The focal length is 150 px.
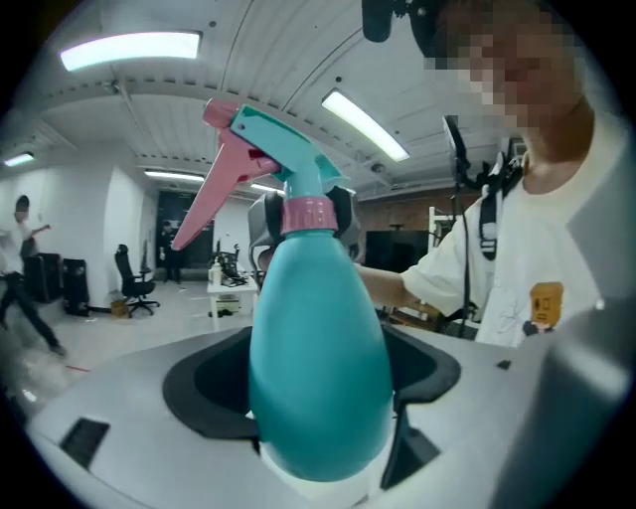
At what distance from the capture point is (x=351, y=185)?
365.2cm

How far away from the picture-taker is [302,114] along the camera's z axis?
1.50 meters

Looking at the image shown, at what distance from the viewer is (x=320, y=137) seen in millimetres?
1789

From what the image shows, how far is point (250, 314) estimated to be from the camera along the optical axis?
8.720 feet

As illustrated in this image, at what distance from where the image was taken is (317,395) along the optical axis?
6.9 cm
